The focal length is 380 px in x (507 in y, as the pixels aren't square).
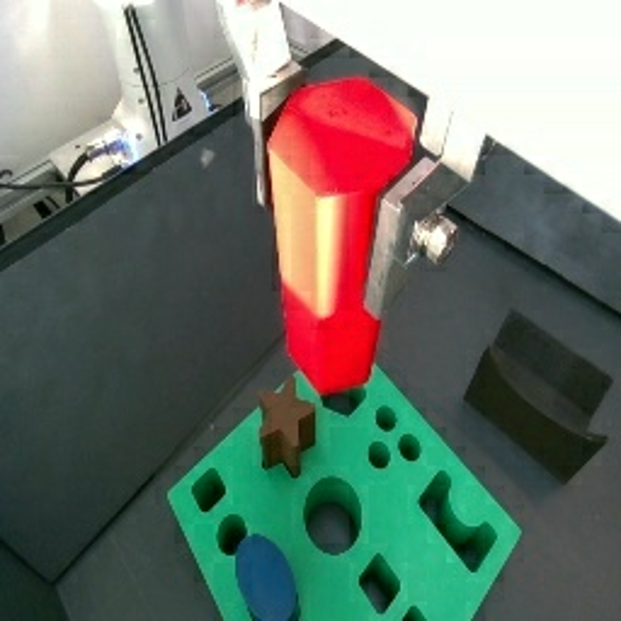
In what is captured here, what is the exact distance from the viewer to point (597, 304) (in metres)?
0.524

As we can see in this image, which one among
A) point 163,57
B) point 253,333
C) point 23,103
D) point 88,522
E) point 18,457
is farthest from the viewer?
point 23,103

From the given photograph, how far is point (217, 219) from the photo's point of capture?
451 millimetres

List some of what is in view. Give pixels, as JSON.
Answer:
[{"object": "green board", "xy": [469, 573]}]

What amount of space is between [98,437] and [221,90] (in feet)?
2.546

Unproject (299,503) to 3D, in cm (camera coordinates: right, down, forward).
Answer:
(-0.3, 13.1, 34.8)

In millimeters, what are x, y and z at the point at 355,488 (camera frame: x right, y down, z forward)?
(49, 123, 354)

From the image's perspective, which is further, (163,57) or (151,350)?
(163,57)

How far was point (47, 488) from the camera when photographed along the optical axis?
1.167 ft

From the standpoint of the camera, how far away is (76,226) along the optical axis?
365 mm

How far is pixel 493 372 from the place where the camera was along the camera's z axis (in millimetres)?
405

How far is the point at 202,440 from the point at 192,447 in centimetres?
1.2

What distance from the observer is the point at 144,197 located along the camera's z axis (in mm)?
403

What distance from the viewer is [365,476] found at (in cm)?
35.9

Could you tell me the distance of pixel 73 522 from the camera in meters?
0.369

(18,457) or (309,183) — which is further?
(18,457)

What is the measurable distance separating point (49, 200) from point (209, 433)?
0.554 m

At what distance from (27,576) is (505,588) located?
44.1 centimetres
